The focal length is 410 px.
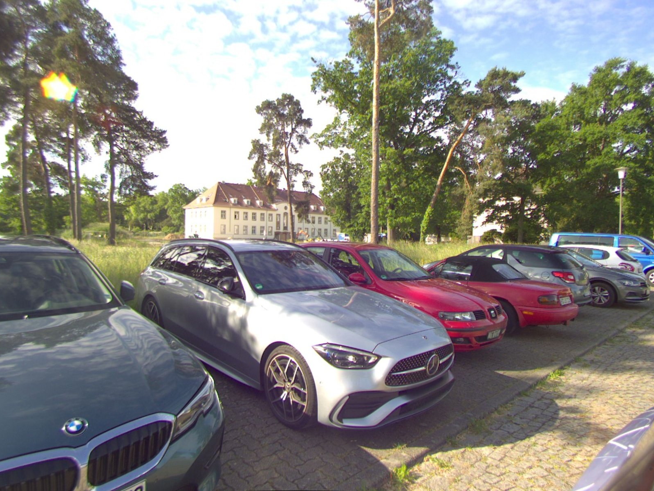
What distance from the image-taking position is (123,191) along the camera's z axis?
146 feet

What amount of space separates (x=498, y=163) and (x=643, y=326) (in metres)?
38.7

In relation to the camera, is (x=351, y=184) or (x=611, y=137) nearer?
(x=611, y=137)

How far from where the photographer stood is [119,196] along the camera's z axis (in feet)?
145

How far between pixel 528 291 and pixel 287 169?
174 ft

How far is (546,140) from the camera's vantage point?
188ft

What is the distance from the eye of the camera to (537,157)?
179 ft

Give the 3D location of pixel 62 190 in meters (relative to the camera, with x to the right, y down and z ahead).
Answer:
(-31.19, -6.22, 45.60)

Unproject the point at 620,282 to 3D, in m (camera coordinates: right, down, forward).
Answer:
(7.08, 0.87, 10.42)

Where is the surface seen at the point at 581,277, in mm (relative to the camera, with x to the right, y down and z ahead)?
(5238, 633, 8834)

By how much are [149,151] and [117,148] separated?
3.74 meters

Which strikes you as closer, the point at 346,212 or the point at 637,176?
the point at 637,176

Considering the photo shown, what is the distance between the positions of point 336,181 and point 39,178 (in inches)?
1816

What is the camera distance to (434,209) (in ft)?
155

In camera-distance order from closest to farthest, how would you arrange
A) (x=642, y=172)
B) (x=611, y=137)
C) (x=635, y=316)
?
1. (x=635, y=316)
2. (x=642, y=172)
3. (x=611, y=137)

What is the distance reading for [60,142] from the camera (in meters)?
44.3

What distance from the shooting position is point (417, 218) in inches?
2132

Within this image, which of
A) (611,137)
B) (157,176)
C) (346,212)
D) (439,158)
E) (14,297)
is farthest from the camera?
(346,212)

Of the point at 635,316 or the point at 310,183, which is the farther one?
the point at 310,183

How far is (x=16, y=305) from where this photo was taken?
10.9ft

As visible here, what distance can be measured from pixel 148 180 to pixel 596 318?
46.7 m

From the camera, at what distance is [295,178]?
60.5m

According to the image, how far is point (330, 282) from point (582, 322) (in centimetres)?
619
